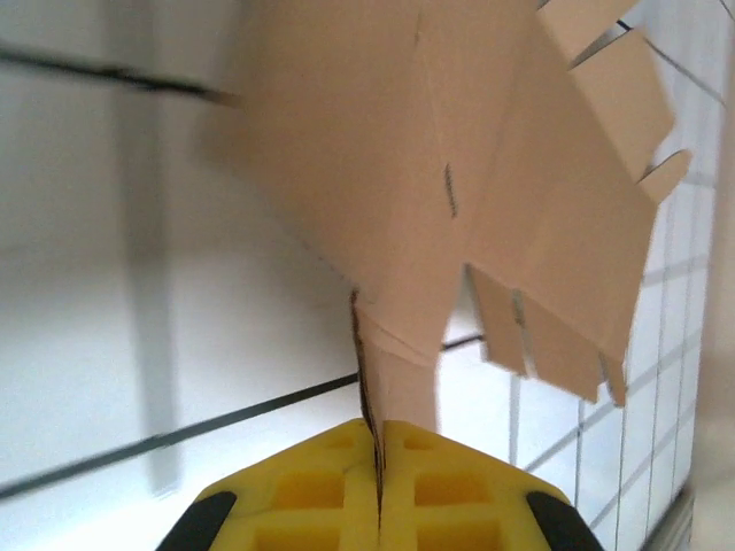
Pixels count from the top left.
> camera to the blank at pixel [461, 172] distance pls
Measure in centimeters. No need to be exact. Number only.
21
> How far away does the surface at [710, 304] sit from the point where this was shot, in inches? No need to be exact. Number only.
24
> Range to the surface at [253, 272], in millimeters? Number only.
146
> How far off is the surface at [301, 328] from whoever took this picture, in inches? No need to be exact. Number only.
6
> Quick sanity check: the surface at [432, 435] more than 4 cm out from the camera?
Yes
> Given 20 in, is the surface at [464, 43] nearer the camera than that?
Yes
